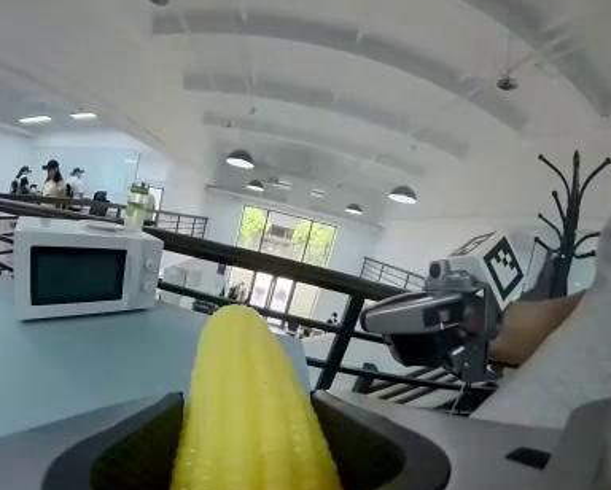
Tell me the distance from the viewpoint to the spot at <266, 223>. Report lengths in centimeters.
739.2 cm or so.
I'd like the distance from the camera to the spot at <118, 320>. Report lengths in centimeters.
The depth is 55.1 cm.
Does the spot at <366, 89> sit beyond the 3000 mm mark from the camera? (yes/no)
Yes.
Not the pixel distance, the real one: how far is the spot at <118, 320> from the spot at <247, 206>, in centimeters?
Somewhere around 700.0 cm.
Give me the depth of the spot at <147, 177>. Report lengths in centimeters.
Around 492.0 cm.
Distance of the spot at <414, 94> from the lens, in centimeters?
It's roughly 350.3 cm from the lens.
